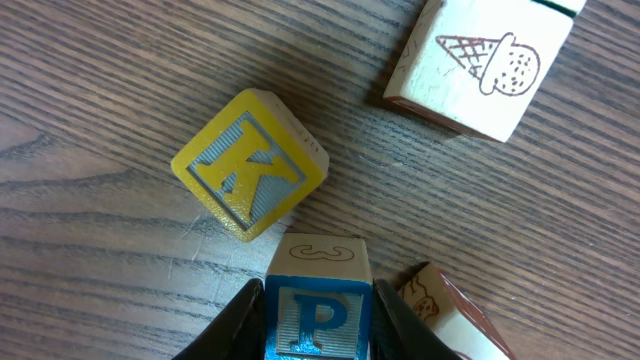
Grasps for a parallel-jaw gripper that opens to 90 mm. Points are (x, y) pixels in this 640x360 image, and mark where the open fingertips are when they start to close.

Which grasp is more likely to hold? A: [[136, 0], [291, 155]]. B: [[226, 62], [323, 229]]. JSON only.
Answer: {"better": "B", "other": "finger_hits_object"}

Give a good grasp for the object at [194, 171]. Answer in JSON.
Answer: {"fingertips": [[198, 71], [336, 229]]}

